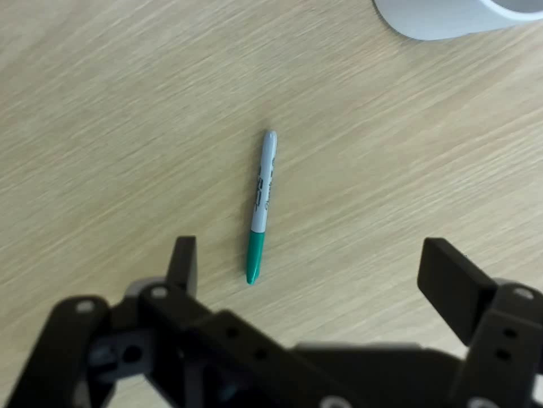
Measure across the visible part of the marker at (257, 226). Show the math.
Real size ≈ 12.9 cm
Endpoints: (249, 284), (272, 130)
Apparent size = √((272 - 249)² + (284 - 130)²) = 156 px
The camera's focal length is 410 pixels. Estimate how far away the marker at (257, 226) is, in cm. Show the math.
Depth = focal length × real size / apparent size = 410 × 12.9 / 156 = 33.9 cm
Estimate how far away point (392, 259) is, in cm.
38.3
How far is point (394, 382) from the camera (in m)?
0.09
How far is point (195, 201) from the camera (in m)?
0.34
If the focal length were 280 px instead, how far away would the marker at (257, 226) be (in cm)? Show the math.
Depth = focal length × real size / apparent size = 280 × 12.9 / 156 = 23.2 cm
